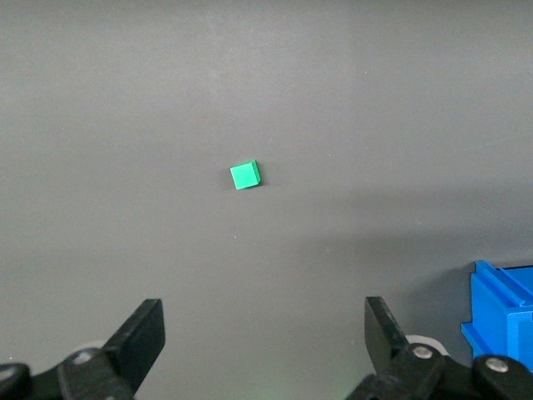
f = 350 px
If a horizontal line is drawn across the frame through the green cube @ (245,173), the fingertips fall below it.
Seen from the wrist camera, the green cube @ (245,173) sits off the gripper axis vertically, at 5.5 cm up.
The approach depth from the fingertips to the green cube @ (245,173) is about 37.4 cm.
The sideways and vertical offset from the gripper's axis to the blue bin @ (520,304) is 31.9 cm to the right and 11.4 cm down.
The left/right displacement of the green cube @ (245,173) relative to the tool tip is 5.4 cm to the left.
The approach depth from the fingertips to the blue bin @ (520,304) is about 27.9 cm.
